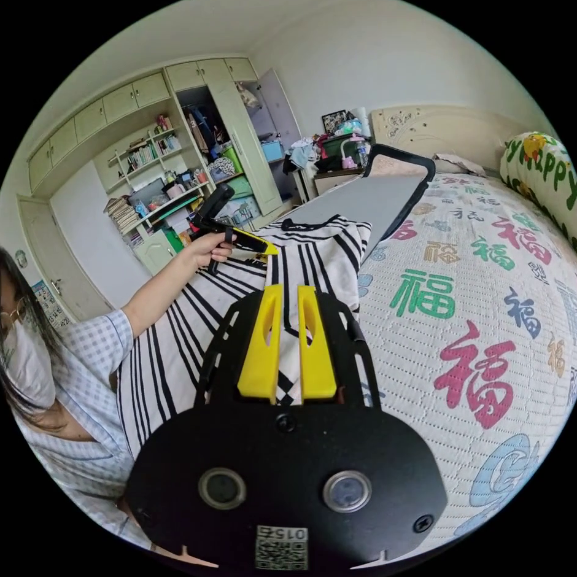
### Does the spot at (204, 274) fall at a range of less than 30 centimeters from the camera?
no

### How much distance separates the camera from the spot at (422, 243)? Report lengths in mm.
around 323 millimeters

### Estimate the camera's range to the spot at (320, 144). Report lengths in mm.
around 1634 millimeters

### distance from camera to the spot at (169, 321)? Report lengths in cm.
around 38.8 centimeters

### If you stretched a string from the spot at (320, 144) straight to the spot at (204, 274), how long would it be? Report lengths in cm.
around 211.3 centimeters

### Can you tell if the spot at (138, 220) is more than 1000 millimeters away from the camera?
yes

